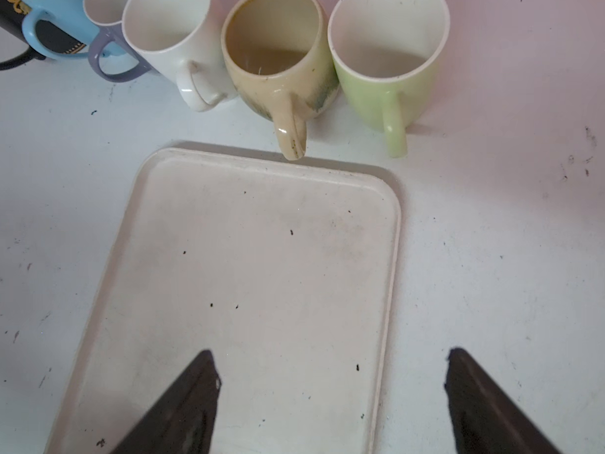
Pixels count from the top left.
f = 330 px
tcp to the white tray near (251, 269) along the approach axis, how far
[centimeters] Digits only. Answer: 17.3
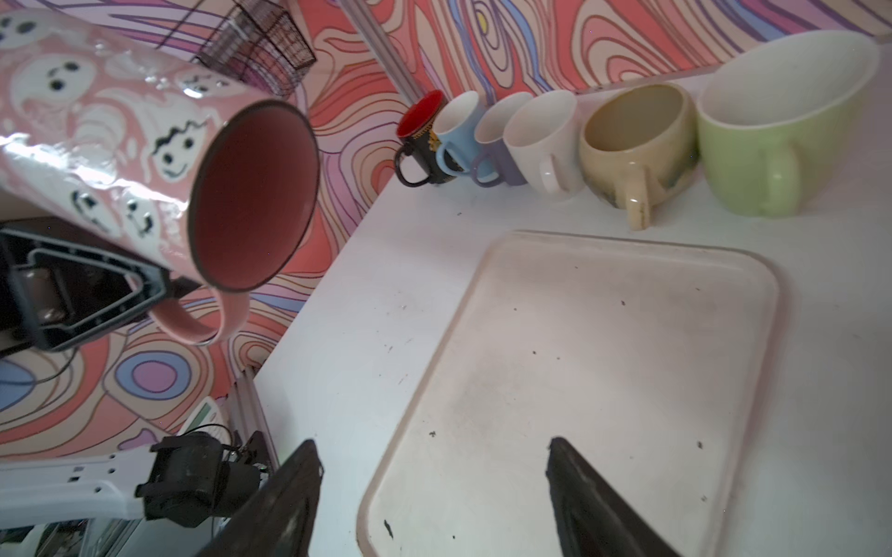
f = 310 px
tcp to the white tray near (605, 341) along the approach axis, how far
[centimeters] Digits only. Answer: 16.9
